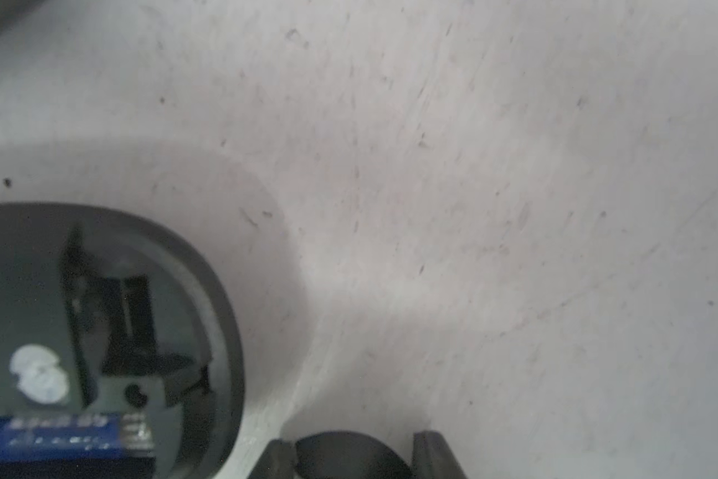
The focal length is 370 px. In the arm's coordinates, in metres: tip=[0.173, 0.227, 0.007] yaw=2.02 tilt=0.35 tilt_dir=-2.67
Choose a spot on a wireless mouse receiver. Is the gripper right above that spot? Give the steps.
Wireless mouse receiver: pixel (134, 307)
Where the gripper would land: (314, 445)
Error right in the picture: about -0.036 m
Error up in the picture: about 0.038 m
Picture right, in the arm's axes = (cos(yaw), sin(yaw)) = (cos(2.02), sin(2.02)) = (-0.434, 0.901)
Picture up, in the arm's axes = (-sin(yaw), cos(yaw)) = (-0.901, -0.434)
Move = error right * picture right + error up * picture up = -0.036 * (-0.434, 0.901) + 0.038 * (-0.901, -0.434) = (-0.019, -0.049) m
Target = tip + move = (0.173, 0.227) + (-0.019, -0.049) = (0.154, 0.178) m
Distance to move = sqrt((-0.019)^2 + (-0.049)^2) = 0.053 m
Lined up (within 0.02 m)? 0.053 >= 0.02, so no
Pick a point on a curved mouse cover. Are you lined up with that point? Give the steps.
Curved mouse cover: pixel (346, 478)
Where the gripper would land: (314, 445)
Error right in the picture: about 0.008 m
Error up in the picture: about -0.003 m
Picture right, in the arm's axes = (cos(yaw), sin(yaw)) = (cos(2.02), sin(2.02)) = (-0.434, 0.901)
Picture up, in the arm's axes = (-sin(yaw), cos(yaw)) = (-0.901, -0.434)
Move = error right * picture right + error up * picture up = 0.008 * (-0.434, 0.901) + (-0.003) * (-0.901, -0.434) = (-0.001, 0.009) m
Target = tip + move = (0.173, 0.227) + (-0.001, 0.009) = (0.172, 0.236) m
Distance to move = sqrt((-0.001)^2 + 0.009^2) = 0.009 m
Lined up (within 0.02 m)? 0.009 < 0.02, so yes
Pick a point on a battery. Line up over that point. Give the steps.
Battery: pixel (54, 438)
Where the gripper would land: (314, 445)
Error right in the picture: about -0.056 m
Error up in the picture: about 0.011 m
Picture right, in the arm's axes = (cos(yaw), sin(yaw)) = (cos(2.02), sin(2.02)) = (-0.434, 0.901)
Picture up, in the arm's axes = (-sin(yaw), cos(yaw)) = (-0.901, -0.434)
Move = error right * picture right + error up * picture up = -0.056 * (-0.434, 0.901) + 0.011 * (-0.901, -0.434) = (0.014, -0.055) m
Target = tip + move = (0.173, 0.227) + (0.014, -0.055) = (0.187, 0.172) m
Distance to move = sqrt(0.014^2 + (-0.055)^2) = 0.057 m
Lined up already (within 0.02 m)? 0.057 >= 0.02, so no
